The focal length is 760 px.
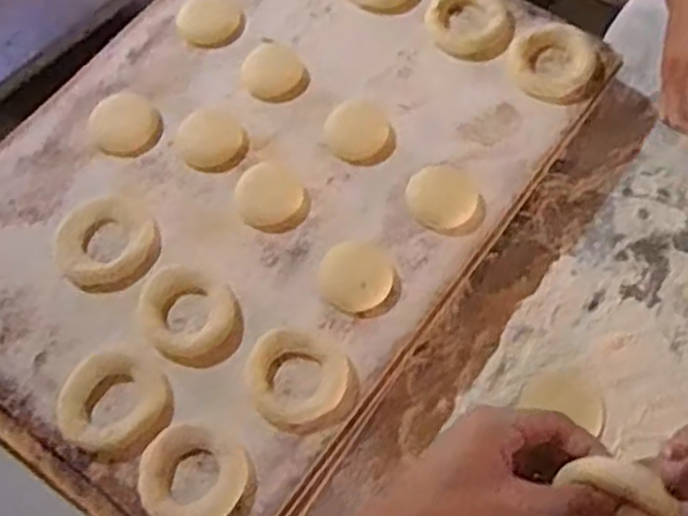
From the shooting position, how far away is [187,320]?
24.61 inches

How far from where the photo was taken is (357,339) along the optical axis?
2.019ft

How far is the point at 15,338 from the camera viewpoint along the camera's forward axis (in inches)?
24.81

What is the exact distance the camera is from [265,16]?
76.8 centimetres

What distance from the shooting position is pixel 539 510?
40.8 cm

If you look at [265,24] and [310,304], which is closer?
[310,304]

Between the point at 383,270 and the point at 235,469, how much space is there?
0.640 feet

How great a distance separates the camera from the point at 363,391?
591 millimetres

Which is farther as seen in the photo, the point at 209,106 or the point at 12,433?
the point at 209,106

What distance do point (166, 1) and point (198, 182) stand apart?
22.2cm

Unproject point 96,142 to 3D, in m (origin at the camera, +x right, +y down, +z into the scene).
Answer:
(-0.230, -0.107, 0.717)

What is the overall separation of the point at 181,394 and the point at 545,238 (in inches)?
13.99

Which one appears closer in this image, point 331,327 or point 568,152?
point 331,327

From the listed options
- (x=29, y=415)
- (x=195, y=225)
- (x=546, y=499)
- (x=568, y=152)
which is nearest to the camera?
(x=546, y=499)

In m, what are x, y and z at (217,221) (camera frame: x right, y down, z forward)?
(-0.109, -0.031, 0.663)

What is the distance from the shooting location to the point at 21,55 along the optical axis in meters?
1.861

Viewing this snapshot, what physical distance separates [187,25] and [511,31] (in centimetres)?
31.6

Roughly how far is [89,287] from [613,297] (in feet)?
1.497

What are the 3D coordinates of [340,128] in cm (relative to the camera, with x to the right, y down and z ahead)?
(-0.3, -11.7, 69.0)

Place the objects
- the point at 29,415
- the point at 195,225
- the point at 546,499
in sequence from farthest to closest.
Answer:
the point at 195,225 > the point at 29,415 > the point at 546,499

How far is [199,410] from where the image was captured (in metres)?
0.588

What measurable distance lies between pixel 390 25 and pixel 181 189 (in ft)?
0.862

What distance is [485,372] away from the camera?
0.648 meters
